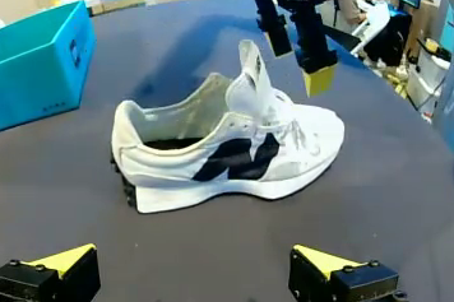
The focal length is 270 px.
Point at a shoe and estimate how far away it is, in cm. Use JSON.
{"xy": [237, 138], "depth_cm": 26.2}
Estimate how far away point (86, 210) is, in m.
0.31
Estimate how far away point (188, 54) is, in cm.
59.4
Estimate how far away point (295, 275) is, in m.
0.10
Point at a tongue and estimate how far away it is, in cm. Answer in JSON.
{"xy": [248, 93], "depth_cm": 24.1}
